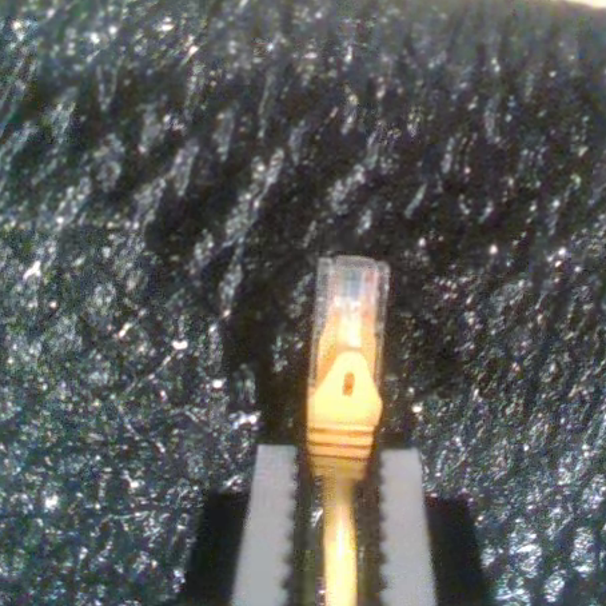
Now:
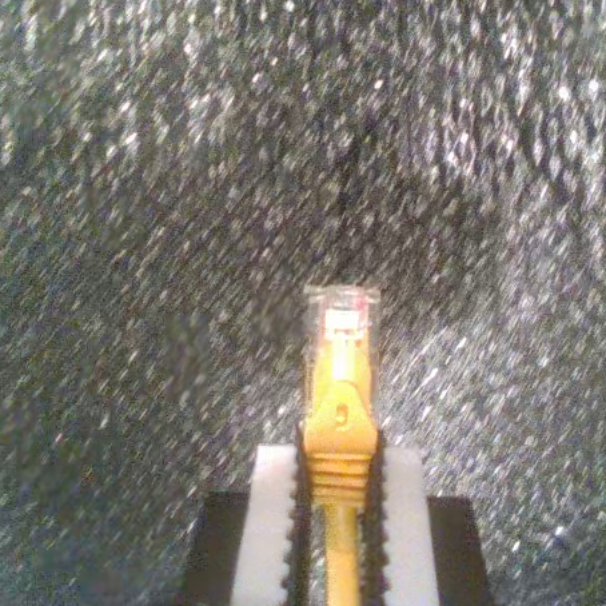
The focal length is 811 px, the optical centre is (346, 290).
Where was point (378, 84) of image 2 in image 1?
out of view
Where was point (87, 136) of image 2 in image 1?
out of view
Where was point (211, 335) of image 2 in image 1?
out of view
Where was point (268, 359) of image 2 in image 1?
out of view
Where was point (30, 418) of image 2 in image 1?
out of view
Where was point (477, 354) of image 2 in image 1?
out of view
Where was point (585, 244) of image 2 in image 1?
out of view
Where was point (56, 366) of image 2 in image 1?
out of view
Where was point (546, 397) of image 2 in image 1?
out of view
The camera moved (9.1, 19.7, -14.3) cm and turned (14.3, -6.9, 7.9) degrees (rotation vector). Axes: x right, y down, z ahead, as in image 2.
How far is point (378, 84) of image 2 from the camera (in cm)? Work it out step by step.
Match in image 1: out of view, so can't triangulate
Depth ≈ 29.6 cm
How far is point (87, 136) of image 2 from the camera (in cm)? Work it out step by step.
Match in image 1: out of view, so can't triangulate
Depth ≈ 30.0 cm
